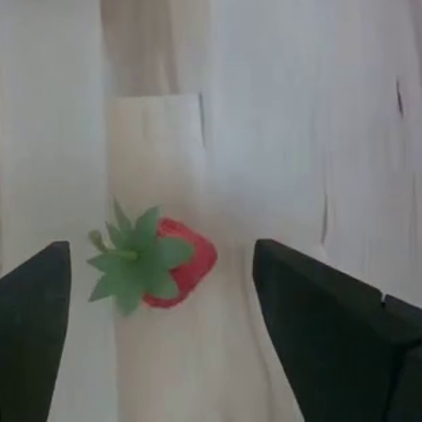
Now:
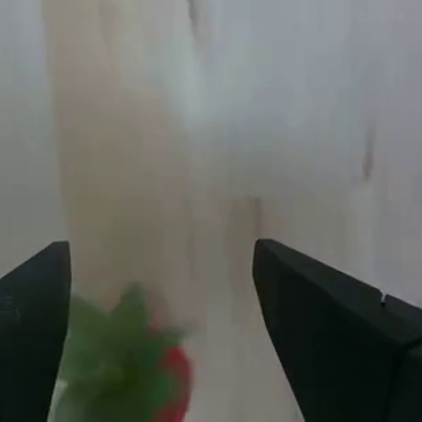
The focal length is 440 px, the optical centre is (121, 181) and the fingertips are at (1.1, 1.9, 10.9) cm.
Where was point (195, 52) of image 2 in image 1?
[204, 144]
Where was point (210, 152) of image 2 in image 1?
[212, 208]
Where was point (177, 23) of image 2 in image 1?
[193, 126]
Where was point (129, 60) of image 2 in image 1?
[159, 148]
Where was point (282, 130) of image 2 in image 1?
[263, 196]
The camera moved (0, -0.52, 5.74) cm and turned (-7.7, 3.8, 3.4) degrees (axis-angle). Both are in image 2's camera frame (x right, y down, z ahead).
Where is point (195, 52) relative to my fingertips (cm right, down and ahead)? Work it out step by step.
In image 1: (204, 144)
Lens distortion: small
Without the rotation = (204, 144) rotated by (7.7, -3.8, -3.4) degrees = (171, 80)
Disparity in y = 80 - 52 = 28 px
Pixels from centre = 80 - 181 = -101 px
Depth = (focal length * move down - pixels from centre * move ahead) / disparity = (440 * (-0.52) - (-101) * 5.74) / 28 = (-228.8 - (-579.74)) / 28 = 350.94 / 28 = 12.5 cm
Right of the camera = (x - centre x) * depth / focal length = (195 - 121) * 12.5 / 440 = 2.1 cm
Down from the camera = (y - centre y) * depth / focal length = (52 - 181) * 12.5 / 440 = -3.7 cm
From the fingertips = (right, down, depth) - fingertips = (2.1, -3.7, 12.5) - (1.1, 1.9, 10.9) = (1.0, -5.6, 1.6) cm
Is that point where the fingertips would close? no
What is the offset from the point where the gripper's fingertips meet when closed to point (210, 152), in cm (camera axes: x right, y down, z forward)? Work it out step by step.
In image 1: (212, 208)
Lens distortion: small
Without the rotation = (212, 208) rotated by (7.7, -3.8, -3.4) degrees = (182, 144)
Disparity in x = 182 - 210 = -28 px
Pixels from centre = 182 - 121 = 61 px
Depth = (focal length * move right - pixels from centre * move ahead) / disparity = (440 * 0 - 61 * 5.74) / (-28) = (0 - 350.14) / (-28) = -350.14 / (-28) = 12.5 cm
Right of the camera = (x - centre x) * depth / focal length = (210 - 121) * 12.5 / 440 = 2.5 cm
Down from the camera = (y - centre y) * depth / focal length = (152 - 181) * 12.5 / 440 = -0.8 cm
From the fingertips = (right, down, depth) - fingertips = (2.5, -0.8, 12.5) - (1.1, 1.9, 10.9) = (1.4, -2.7, 1.6) cm
Is that point where the fingertips would close? no
